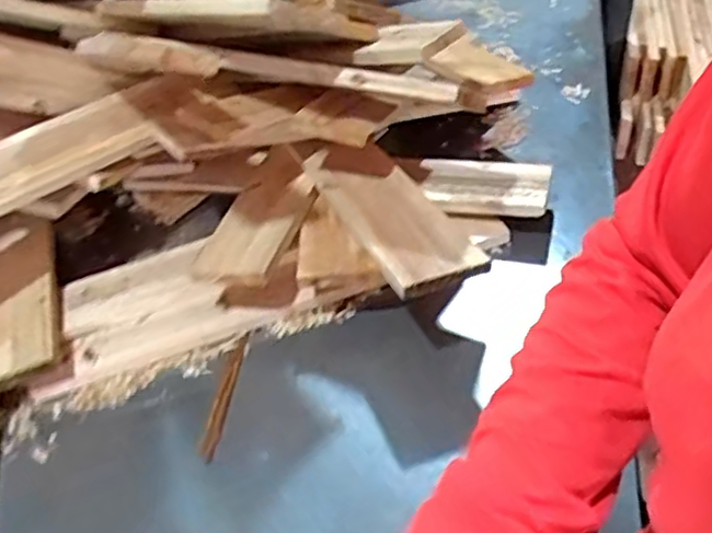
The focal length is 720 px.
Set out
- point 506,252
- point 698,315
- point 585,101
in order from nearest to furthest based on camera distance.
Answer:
1. point 698,315
2. point 506,252
3. point 585,101

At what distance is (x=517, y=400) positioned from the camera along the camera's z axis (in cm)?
35.2

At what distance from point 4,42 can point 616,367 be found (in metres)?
0.71

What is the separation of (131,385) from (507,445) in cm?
45.0

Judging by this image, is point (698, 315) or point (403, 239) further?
point (403, 239)

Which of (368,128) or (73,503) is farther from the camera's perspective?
(368,128)

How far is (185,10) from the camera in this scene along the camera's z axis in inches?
25.80

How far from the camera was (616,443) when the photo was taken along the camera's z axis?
354 millimetres

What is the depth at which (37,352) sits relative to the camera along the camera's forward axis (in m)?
0.65

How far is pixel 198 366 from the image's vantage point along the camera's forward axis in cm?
69.6

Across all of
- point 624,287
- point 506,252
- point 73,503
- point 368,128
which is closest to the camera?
point 624,287

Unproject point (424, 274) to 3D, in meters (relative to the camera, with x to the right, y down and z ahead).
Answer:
(0.057, 0.006, 0.596)

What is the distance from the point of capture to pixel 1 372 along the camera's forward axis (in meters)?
0.65

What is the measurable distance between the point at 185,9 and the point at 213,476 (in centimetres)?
41.8

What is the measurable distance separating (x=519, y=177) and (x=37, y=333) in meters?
0.51

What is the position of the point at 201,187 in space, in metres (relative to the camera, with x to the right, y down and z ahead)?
(-0.188, -0.096, 0.869)

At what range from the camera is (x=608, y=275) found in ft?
1.19

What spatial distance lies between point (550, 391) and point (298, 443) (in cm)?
32.2

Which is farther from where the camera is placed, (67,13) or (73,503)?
(67,13)

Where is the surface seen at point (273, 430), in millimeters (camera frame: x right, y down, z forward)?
(-73, 146, 637)

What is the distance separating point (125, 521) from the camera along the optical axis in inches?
23.16

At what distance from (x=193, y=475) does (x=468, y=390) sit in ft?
0.82

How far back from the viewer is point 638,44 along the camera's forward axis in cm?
119.7
